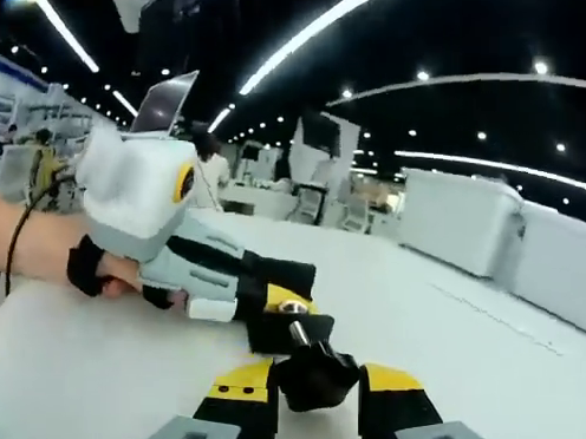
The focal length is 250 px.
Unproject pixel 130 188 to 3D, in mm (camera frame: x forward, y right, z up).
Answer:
(115, -89, 19)

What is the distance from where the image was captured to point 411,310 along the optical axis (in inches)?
10.42

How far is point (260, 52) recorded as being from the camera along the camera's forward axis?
117.68 inches

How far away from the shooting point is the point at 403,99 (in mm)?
3446

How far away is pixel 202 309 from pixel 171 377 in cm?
4.8

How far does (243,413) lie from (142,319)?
12.2 cm

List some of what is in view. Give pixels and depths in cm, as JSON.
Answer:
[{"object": "black screw knob", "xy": [317, 374], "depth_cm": 9.0}, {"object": "open laptop", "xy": [163, 103], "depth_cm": 72.4}]

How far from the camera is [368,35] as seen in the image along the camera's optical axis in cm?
228.3

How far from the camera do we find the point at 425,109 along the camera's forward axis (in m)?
3.388

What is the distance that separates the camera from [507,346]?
186mm

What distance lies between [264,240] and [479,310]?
0.398m

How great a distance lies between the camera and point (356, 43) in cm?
249.3

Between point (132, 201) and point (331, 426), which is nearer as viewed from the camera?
point (331, 426)

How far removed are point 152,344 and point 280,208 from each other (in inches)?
86.67

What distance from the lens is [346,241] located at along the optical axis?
2.176 feet

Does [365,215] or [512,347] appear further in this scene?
[365,215]

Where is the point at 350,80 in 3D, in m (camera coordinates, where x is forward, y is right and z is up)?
(3.438, 0.829, 2.219)

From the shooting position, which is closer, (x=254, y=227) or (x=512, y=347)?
(x=512, y=347)
